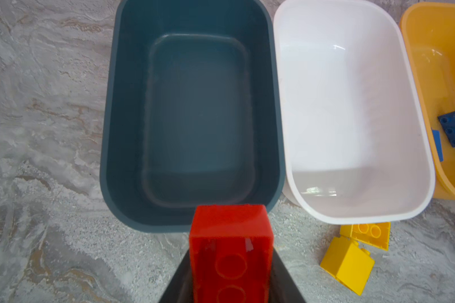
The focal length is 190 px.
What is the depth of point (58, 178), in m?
0.217
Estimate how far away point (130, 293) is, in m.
0.203
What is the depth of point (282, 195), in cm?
24.3
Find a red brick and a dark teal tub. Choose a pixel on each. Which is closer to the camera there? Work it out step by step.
Red brick: pixel (229, 245), depth ~ 7.3 cm
Dark teal tub: pixel (130, 97), depth ~ 20.9 cm
Depths: 7.3 < 20.9
Closer to the camera: red brick
